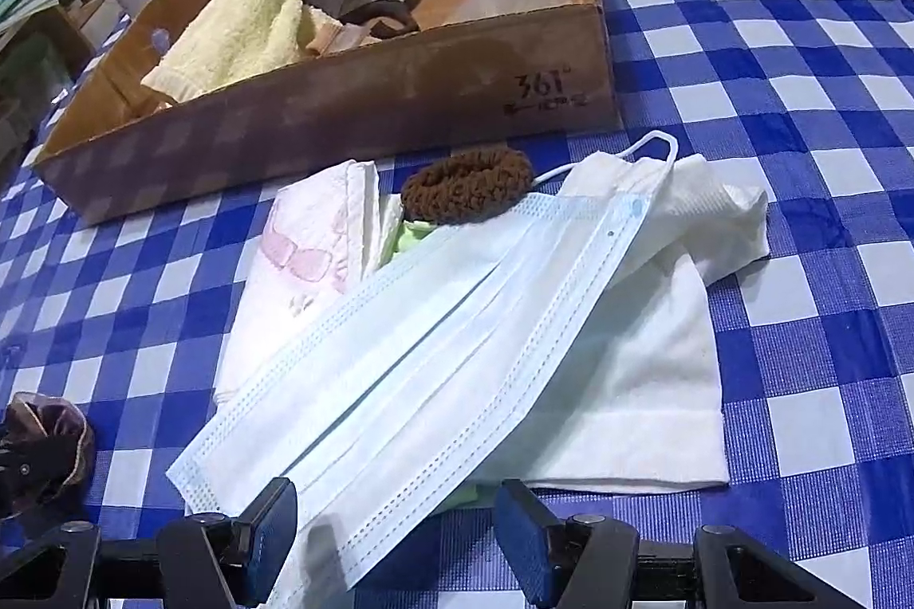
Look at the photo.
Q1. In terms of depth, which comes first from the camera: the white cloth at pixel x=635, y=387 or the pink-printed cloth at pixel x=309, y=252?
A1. The white cloth

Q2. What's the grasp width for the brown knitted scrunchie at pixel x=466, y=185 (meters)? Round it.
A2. Approximately 0.06 meters

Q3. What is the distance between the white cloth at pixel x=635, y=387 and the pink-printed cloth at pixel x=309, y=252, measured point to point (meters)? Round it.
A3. Approximately 0.14 meters

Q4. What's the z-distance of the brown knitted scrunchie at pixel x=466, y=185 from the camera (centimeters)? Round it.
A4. Approximately 23 centimeters

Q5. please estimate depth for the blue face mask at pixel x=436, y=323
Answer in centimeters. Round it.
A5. Approximately 21 centimeters

